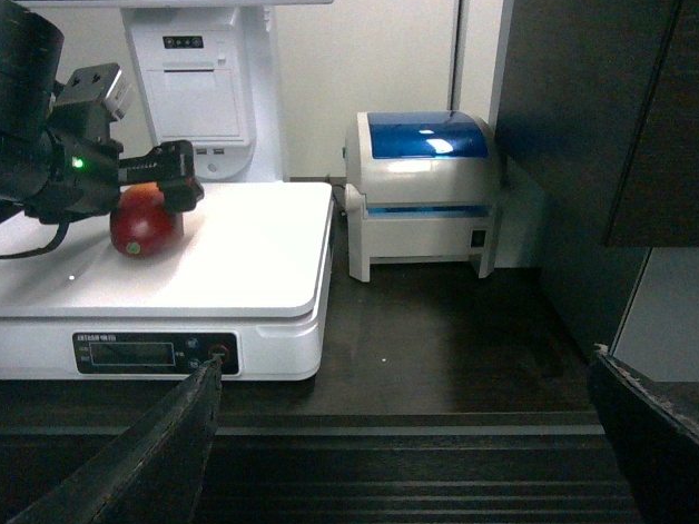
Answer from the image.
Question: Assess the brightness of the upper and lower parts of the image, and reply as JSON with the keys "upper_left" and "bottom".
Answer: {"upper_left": "bright", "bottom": "dark"}

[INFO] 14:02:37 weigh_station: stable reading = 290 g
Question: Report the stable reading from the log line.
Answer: 290 g

Question: How far would I have to move to get from the point seen at (144, 225) to the spot at (248, 432) in a straight line? Use a full sentence.
Answer: The point seen at (144, 225) and the spot at (248, 432) sit about 0.192 m from each other.

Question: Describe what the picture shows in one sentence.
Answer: A dark robotic arm grips a reddish, round fruit-like object on a white scale with a black control panel, while a white machine with a shiny blue curved cover stands behind on a dark surface.

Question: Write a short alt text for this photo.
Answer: A dark robotic gripper holds a round red fruit over a white digital scale.

Question: Quick one: the spot at (347, 266) nearer the lens than the point seen at (144, 225)? Answer yes or no.
Answer: no

